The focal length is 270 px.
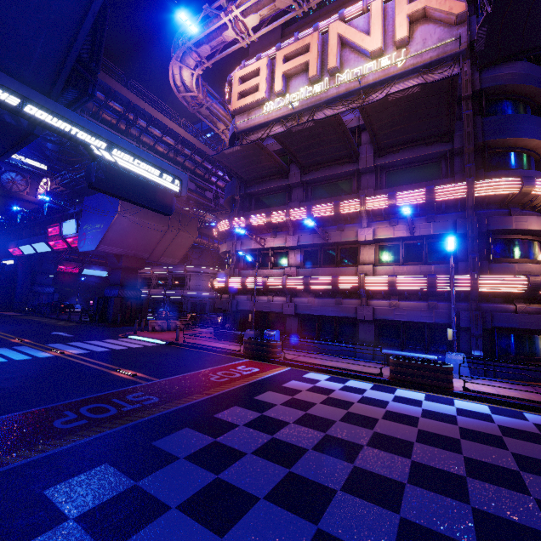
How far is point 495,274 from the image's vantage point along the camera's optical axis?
13.1m

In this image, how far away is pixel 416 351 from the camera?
47.7 ft

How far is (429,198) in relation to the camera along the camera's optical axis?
1424cm

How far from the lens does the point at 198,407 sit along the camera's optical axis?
7643 millimetres

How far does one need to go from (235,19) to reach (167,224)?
19.4 metres

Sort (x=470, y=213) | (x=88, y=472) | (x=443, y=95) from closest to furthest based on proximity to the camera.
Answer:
(x=88, y=472)
(x=443, y=95)
(x=470, y=213)

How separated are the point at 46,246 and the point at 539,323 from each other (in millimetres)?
48553

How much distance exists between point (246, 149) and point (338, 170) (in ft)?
20.5

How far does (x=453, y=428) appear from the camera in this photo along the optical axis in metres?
7.18

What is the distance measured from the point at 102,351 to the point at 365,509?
49.0ft

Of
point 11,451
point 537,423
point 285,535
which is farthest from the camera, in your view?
point 537,423

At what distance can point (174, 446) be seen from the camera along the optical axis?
18.3ft

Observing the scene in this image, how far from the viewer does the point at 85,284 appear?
5364 centimetres

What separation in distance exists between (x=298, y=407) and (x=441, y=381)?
19.9 ft

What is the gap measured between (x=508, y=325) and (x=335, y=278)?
8.28 metres

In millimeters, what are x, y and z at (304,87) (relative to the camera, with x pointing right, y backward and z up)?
(2366, -19164, 12912)

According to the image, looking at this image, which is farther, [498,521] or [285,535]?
[498,521]

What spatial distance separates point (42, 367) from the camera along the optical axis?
35.7ft

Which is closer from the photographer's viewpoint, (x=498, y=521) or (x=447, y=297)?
(x=498, y=521)

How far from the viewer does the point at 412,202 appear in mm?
14812

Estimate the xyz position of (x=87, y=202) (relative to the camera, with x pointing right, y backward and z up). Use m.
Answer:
(-20.01, -29.78, 7.48)

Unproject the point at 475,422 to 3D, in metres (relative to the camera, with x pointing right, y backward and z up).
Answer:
(5.77, -7.67, -4.29)

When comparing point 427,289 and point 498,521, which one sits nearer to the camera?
point 498,521
